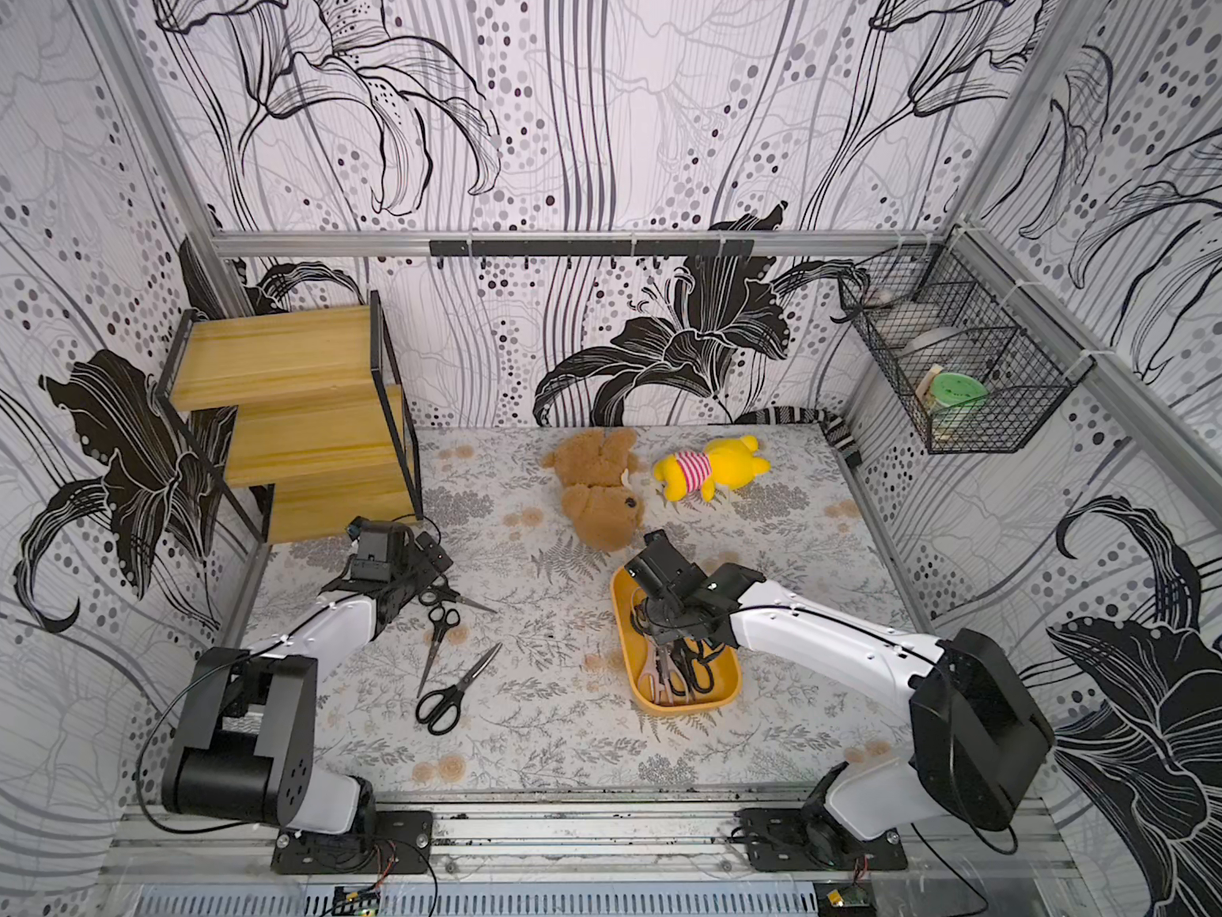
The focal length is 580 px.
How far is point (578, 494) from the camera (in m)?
1.00
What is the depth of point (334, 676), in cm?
90.3
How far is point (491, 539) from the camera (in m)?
1.07
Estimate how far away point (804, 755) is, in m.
0.82
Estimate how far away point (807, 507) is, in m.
1.11
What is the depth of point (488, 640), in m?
0.94
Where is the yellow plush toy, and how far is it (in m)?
(678, 475), 1.073 m
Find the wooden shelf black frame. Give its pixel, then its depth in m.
(321, 444), 0.988 m
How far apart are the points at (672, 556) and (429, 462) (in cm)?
63.9
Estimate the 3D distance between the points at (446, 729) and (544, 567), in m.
0.31
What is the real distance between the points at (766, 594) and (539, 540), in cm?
52.7
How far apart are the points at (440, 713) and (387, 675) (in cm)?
10.9
